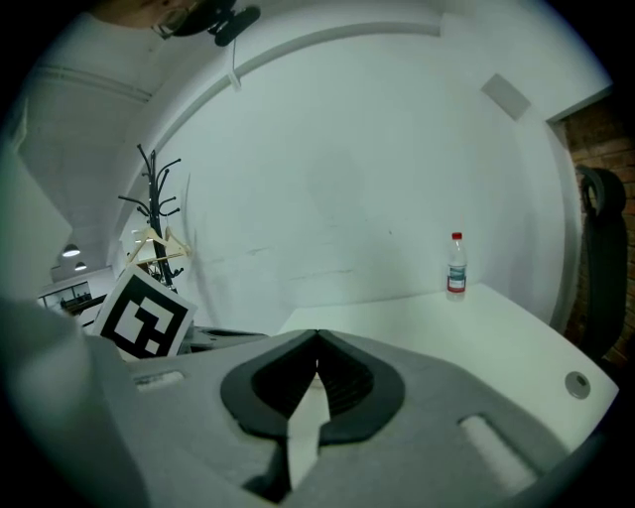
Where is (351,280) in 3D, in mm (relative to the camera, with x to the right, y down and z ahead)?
(135, 108, 581)

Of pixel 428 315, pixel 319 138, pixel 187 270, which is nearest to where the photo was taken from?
pixel 428 315

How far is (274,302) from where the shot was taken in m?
0.697

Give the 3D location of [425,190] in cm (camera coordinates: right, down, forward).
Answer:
(39.4, -22.8, 45.8)

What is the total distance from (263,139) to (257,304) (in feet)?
2.673

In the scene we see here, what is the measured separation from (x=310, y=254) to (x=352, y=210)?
0.241 m

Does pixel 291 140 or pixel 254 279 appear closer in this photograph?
pixel 291 140

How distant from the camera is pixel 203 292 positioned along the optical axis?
2.800 feet

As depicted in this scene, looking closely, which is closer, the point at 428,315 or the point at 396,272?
the point at 428,315

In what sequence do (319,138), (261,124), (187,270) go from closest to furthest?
(319,138), (261,124), (187,270)

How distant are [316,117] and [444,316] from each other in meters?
0.874

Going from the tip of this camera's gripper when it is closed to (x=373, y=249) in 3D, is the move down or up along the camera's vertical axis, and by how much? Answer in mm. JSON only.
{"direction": "up", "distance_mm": 66}

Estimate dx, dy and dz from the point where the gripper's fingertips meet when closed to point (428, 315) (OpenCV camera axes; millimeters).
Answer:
(357, 144, 286)

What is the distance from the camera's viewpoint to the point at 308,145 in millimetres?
538

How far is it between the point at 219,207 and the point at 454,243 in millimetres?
1096

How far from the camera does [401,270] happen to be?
52.4cm

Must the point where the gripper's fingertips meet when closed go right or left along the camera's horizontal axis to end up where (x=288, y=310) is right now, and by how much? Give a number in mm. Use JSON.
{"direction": "left", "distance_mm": 133}

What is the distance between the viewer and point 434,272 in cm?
48.9

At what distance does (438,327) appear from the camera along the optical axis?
327 mm

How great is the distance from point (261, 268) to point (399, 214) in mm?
632

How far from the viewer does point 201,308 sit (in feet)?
2.932

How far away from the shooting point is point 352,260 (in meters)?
0.569

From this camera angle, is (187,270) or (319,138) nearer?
(319,138)

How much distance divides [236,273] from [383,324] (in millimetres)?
719

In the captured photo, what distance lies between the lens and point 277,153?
0.576 meters

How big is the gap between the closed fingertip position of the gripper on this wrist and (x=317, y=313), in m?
0.511

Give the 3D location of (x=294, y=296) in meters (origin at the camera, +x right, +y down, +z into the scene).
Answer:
(-0.106, 0.196, 0.660)
